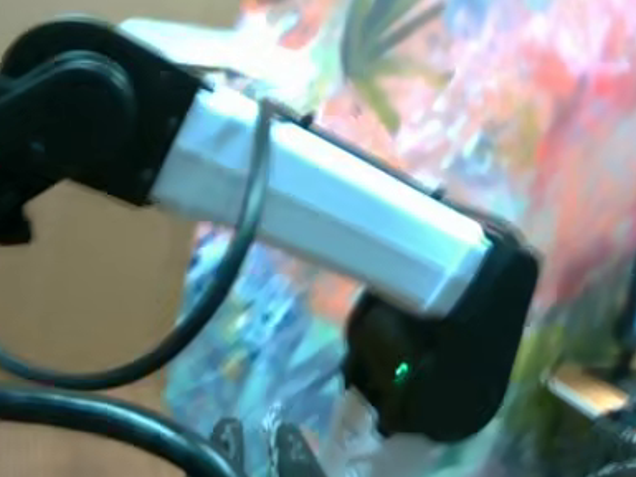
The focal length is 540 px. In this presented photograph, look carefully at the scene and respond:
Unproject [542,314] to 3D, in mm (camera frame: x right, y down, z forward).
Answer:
(569, 195, 1420)

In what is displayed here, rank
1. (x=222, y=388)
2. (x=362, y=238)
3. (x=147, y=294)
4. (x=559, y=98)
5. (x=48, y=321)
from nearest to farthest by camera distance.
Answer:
(x=362, y=238)
(x=48, y=321)
(x=147, y=294)
(x=222, y=388)
(x=559, y=98)

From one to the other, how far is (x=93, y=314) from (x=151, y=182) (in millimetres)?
672

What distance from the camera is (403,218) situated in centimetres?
27.7

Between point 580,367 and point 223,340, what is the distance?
3.441 ft

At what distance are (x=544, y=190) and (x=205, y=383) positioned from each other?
0.854 metres

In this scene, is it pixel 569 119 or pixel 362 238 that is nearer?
pixel 362 238

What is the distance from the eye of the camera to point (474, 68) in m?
1.036

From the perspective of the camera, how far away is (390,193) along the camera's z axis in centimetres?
27.5

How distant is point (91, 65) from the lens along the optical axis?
17.9 centimetres

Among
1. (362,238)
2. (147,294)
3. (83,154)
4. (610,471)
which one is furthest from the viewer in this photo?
(610,471)

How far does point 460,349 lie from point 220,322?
699mm

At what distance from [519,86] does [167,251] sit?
29.98 inches

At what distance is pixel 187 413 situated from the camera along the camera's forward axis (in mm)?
980

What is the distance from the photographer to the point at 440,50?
0.982 m

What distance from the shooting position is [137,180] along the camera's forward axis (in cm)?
21.1

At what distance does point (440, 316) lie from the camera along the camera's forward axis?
302 millimetres

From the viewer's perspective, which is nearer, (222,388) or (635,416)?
(222,388)

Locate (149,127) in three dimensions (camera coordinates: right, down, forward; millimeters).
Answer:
(-66, -43, 206)

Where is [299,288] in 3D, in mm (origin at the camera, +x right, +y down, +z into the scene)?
(-36, 93, 1005)

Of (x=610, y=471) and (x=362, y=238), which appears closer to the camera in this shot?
(x=362, y=238)

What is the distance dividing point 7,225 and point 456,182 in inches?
39.16

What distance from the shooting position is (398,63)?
0.947 m
